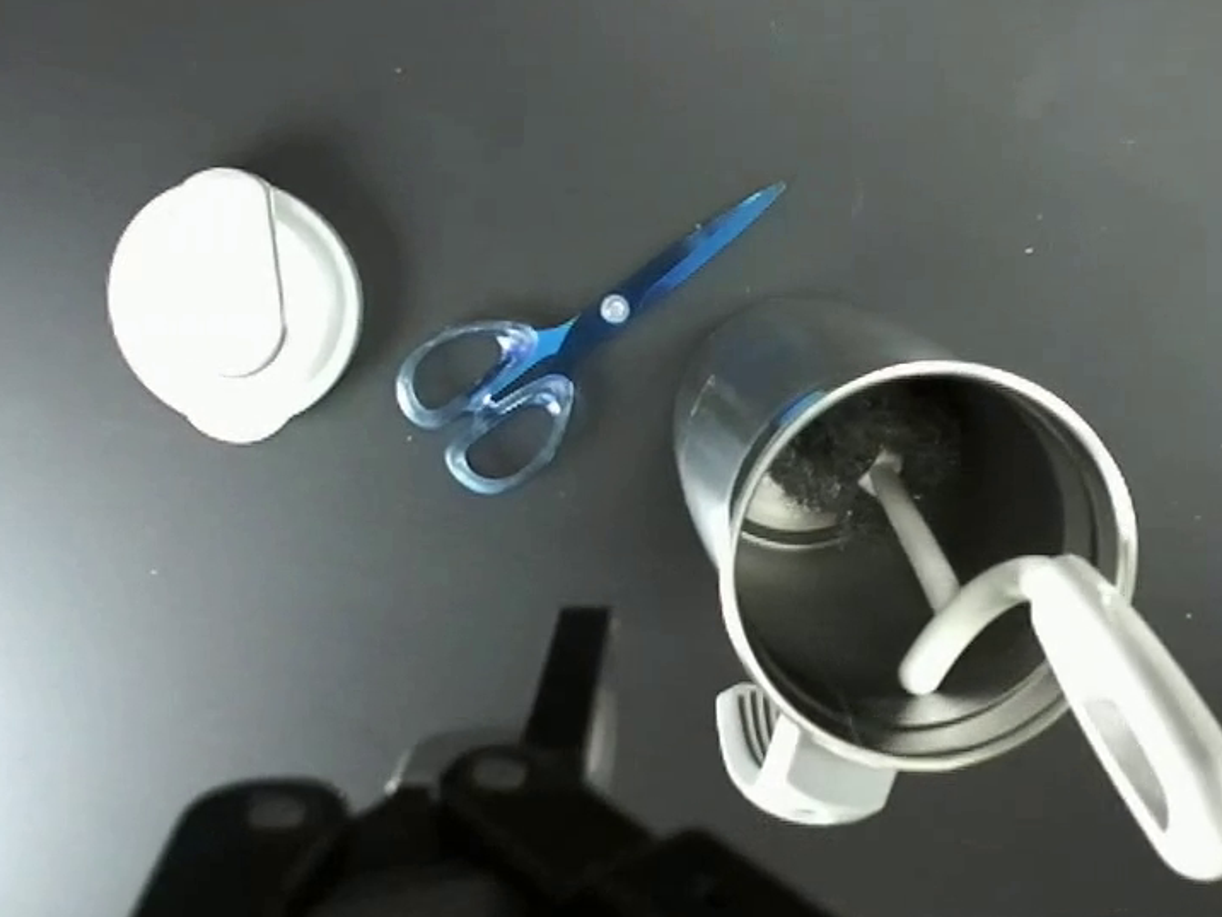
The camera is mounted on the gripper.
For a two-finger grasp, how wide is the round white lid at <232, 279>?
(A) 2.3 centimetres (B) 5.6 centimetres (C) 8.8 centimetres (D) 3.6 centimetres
C

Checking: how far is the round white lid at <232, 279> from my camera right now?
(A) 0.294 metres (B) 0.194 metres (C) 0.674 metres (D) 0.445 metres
D

